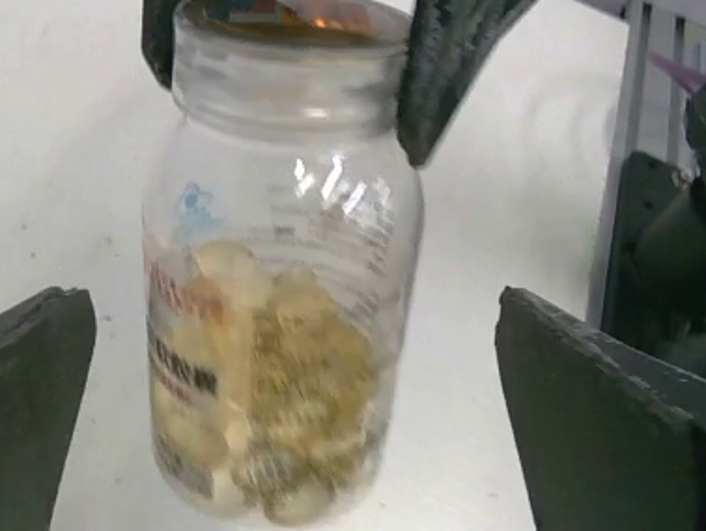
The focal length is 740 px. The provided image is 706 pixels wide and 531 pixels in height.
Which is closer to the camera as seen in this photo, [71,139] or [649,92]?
[71,139]

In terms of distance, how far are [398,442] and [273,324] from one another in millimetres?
223

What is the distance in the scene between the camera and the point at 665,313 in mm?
410

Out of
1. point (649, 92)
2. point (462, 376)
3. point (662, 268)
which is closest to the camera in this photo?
point (462, 376)

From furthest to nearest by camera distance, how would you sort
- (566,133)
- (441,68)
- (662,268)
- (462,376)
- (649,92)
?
(649,92), (566,133), (662,268), (462,376), (441,68)

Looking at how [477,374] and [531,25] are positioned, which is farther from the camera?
[531,25]

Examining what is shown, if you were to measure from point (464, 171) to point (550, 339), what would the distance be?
0.330 m

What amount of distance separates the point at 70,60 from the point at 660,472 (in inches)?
15.64

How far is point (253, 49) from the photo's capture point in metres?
0.100

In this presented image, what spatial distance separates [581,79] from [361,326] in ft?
1.500

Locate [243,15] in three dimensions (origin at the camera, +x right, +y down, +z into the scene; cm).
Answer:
(-1.7, -3.9, 11.1)

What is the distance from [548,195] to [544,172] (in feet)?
0.062

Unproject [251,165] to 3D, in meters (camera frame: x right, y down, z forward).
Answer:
(-0.016, -0.015, 0.110)

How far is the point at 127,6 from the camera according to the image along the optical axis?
44.1cm

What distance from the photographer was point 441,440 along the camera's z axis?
0.337 m

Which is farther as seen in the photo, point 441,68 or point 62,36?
point 62,36

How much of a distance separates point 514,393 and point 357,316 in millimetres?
36

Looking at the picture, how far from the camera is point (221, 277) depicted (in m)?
0.118

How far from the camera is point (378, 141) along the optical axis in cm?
11.2

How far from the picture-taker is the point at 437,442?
13.24 inches

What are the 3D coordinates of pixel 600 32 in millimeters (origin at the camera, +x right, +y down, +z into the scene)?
(191, -181, 574)

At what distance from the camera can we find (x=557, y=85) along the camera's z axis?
0.519m

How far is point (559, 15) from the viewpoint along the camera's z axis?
573 millimetres
